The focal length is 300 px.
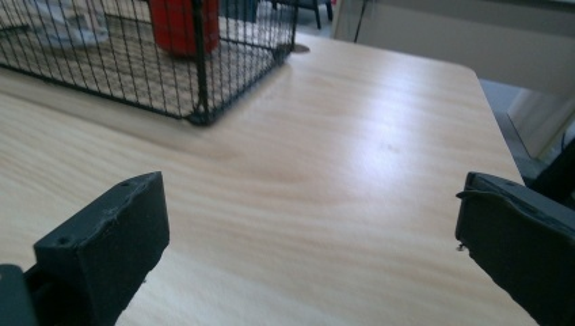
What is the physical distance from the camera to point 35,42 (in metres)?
0.34

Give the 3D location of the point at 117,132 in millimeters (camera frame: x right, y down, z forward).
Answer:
(-126, -22, 217)

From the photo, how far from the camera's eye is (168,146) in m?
0.21

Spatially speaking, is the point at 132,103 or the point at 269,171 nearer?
the point at 269,171

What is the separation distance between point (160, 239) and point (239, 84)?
237 millimetres

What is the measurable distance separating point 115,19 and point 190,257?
0.46 m

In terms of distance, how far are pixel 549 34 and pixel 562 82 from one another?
0.24m

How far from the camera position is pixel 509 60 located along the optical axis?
1353 millimetres

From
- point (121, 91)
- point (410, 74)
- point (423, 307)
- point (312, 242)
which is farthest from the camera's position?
point (410, 74)

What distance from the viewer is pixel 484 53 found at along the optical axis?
1368mm

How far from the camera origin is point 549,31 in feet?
4.11

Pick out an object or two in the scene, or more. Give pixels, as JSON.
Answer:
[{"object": "red cup", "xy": [185, 23]}]

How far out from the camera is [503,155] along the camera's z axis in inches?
9.60

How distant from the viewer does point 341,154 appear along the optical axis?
22.4 centimetres

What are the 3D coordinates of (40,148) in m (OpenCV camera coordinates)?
(-0.166, -0.009, 0.197)

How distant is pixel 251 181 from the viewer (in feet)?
0.63

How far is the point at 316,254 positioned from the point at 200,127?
140 mm

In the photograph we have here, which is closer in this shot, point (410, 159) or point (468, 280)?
point (468, 280)
